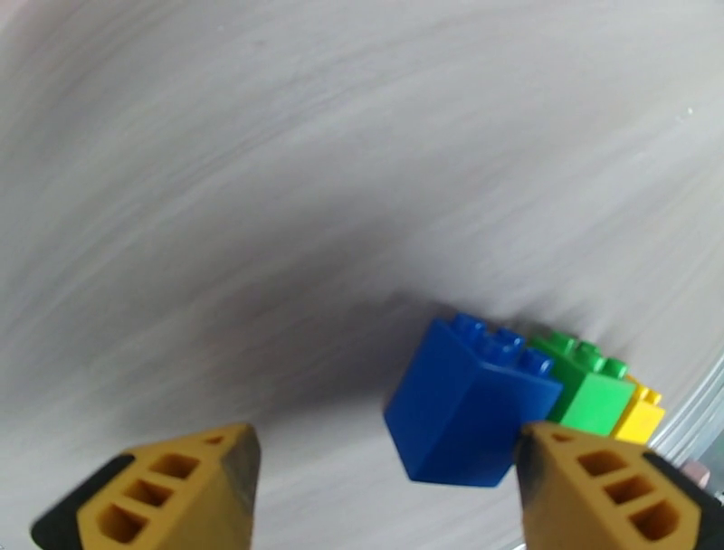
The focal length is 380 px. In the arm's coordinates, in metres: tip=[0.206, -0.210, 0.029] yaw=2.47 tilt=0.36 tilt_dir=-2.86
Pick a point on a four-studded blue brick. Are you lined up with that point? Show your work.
Four-studded blue brick: at (466, 396)
Going straight down, the gripper lands at: (368, 402)
Gap right in the picture: about 0.018 m
Gap up in the picture: about 0.018 m
Picture right, in the arm's axes = (cos(yaw), sin(yaw)) = (cos(2.47), sin(2.47)) = (-0.783, 0.622)
Picture up, in the arm's axes = (-sin(yaw), cos(yaw)) = (-0.622, -0.783)
Move = gap right * picture right + gap up * picture up = 0.018 * (-0.783, 0.622) + 0.018 * (-0.622, -0.783) = (-0.025, -0.003) m
Target = tip + move = (0.206, -0.210) + (-0.025, -0.003) = (0.181, -0.213) m
Length of the move = sqrt((-0.025)^2 + (-0.003)^2) = 0.025 m
Lined up (within 0.02 m)? 0.025 >= 0.02, so no
